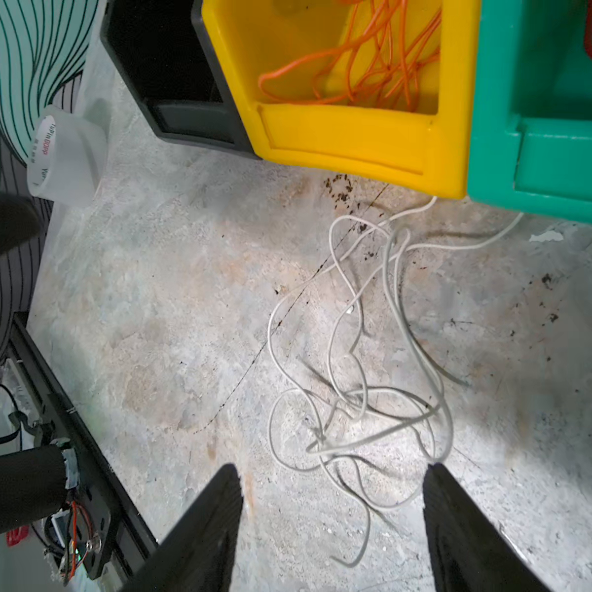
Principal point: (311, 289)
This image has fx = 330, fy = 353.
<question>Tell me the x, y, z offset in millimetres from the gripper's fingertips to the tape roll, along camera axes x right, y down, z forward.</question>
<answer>(-277, -198, 262)</answer>
